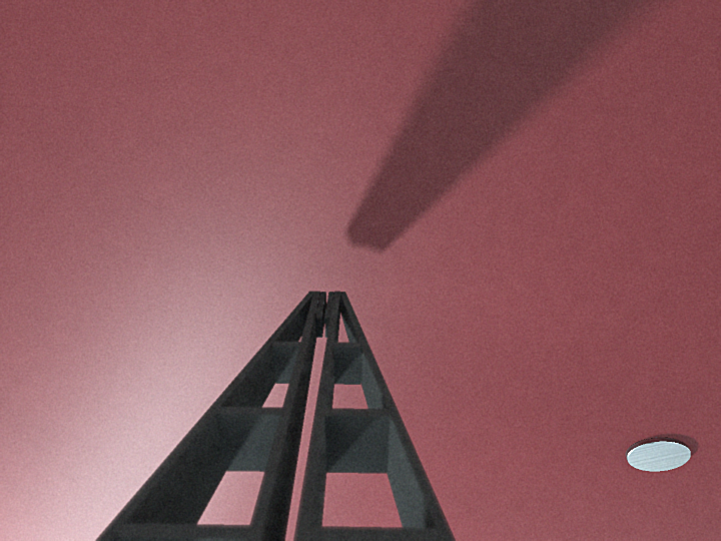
the coin at 658,454 camera range: 15.7 cm
point 104,468 depth value: 23.9 cm
larger camera distance point 15,74 or point 526,458: point 526,458
depth gap point 461,483 vs point 24,159: 7.7 cm
point 505,364 depth estimate: 14.2 cm
point 502,80 camera range: 8.9 cm
